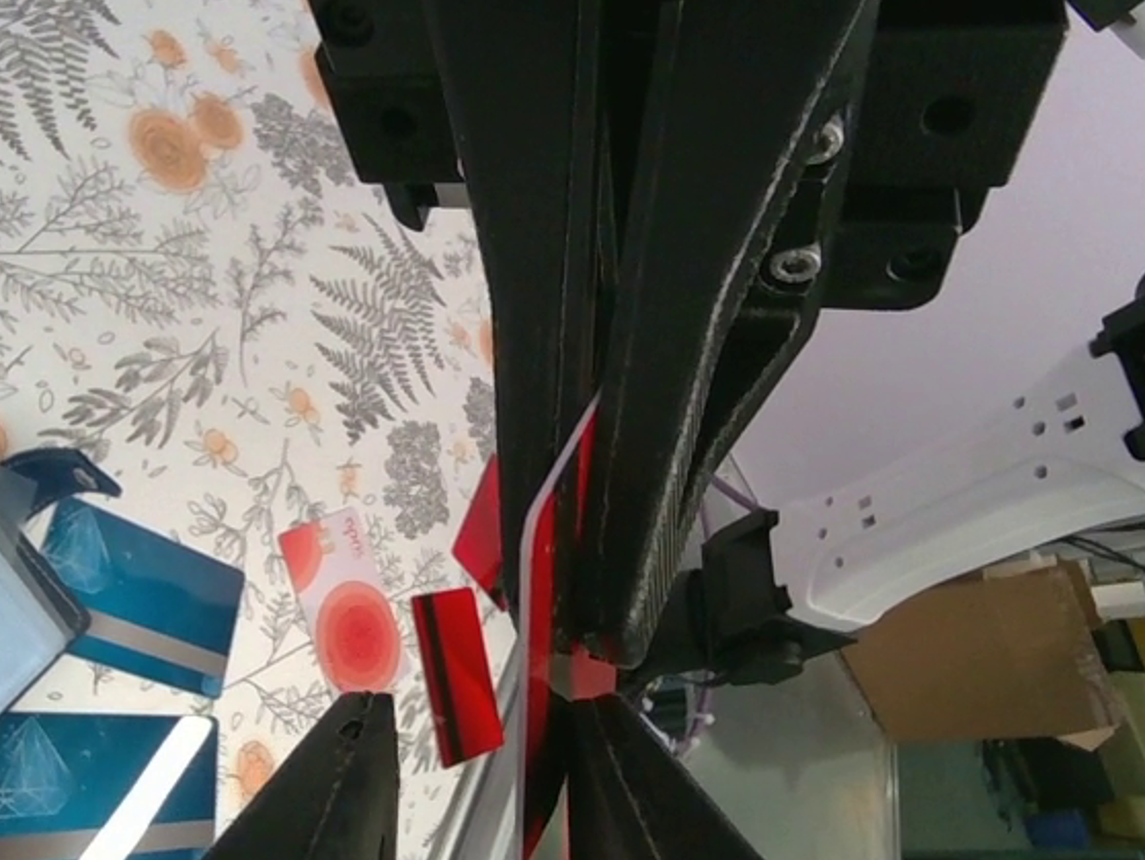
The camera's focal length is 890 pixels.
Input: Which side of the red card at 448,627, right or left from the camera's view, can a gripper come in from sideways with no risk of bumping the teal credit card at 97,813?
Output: right
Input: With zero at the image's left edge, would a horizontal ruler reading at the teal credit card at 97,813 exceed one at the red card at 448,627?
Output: no
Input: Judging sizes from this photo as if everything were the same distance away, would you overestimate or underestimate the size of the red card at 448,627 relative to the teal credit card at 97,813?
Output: underestimate
